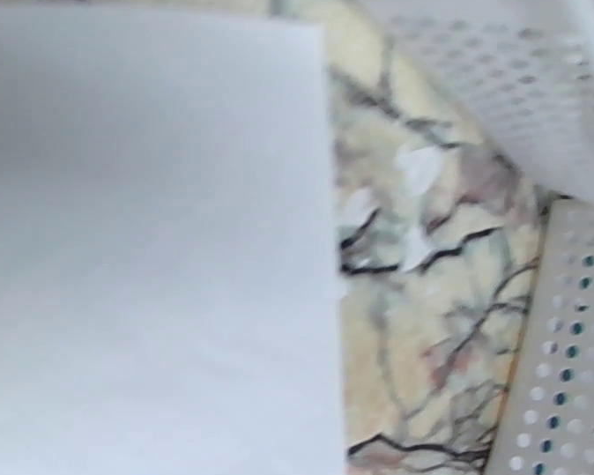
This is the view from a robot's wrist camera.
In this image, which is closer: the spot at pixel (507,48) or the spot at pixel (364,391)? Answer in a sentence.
The closer one is the spot at pixel (507,48).
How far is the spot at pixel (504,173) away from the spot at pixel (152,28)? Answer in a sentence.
It comes to 23.2 cm.
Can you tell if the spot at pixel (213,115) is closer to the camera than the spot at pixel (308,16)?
yes
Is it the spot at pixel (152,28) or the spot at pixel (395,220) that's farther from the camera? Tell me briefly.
The spot at pixel (395,220), by depth.
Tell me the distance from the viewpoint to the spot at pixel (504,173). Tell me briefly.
32.4 cm, roughly.
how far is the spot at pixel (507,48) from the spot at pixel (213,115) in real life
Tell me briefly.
Estimated: 10.7 cm.
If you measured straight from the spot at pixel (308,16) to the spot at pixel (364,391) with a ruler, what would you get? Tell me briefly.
Estimated: 14.9 cm.
